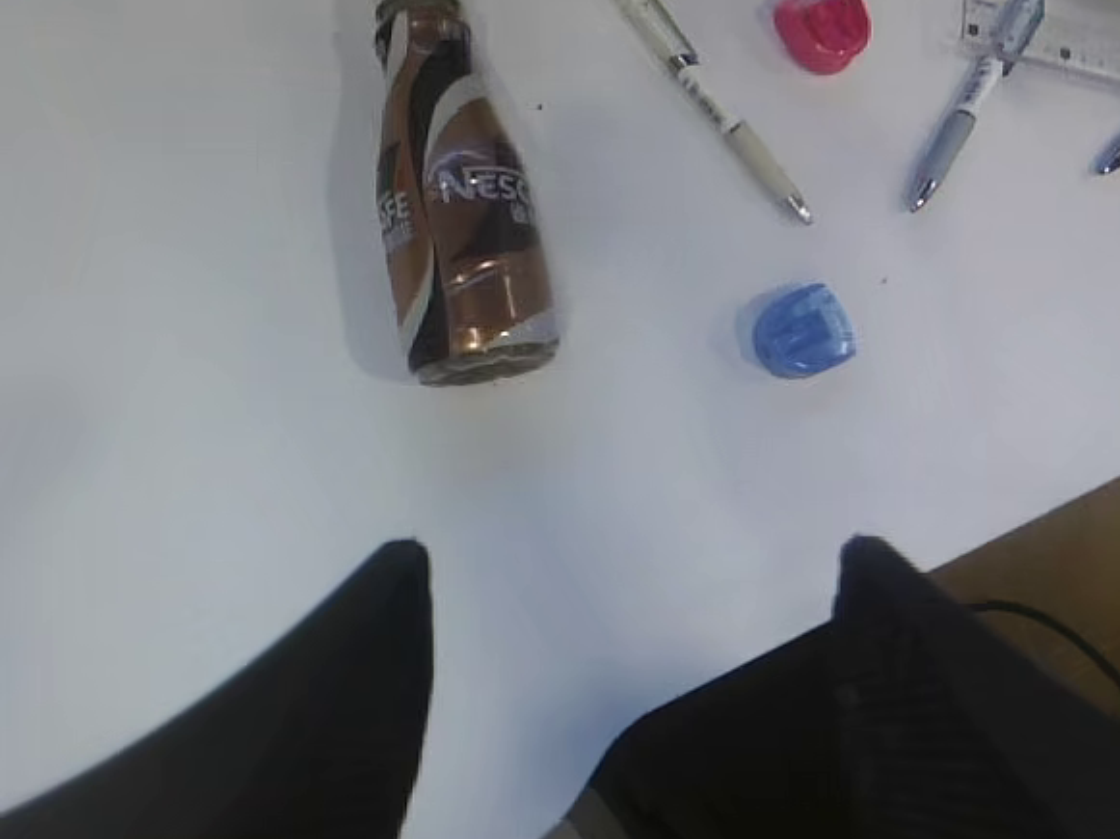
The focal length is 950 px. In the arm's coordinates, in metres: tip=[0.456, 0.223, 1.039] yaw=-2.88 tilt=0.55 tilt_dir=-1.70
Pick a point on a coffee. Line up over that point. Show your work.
Coffee: pixel (453, 193)
Where the gripper would land: (472, 526)
Offset right in the picture ≈ -0.014 m
Offset up in the picture ≈ 0.118 m
Picture right, in the arm's axes = (cos(yaw), sin(yaw)) = (cos(-2.88), sin(-2.88)) = (-0.966, -0.259)
Picture up, in the arm's axes = (-sin(yaw), cos(yaw)) = (0.259, -0.966)
Move = offset right × picture right + offset up × picture up = -0.014 × (-0.966, -0.259) + 0.118 × (0.259, -0.966) = (0.044, -0.110) m
New position = tip + move = (0.456, 0.223) + (0.044, -0.110) = (0.500, 0.113) m
Length of the move = √(0.044² + (-0.110)²) = 0.118 m
Lined up before moving (within 0.02 m)? 0.118 ≥ 0.02, so no
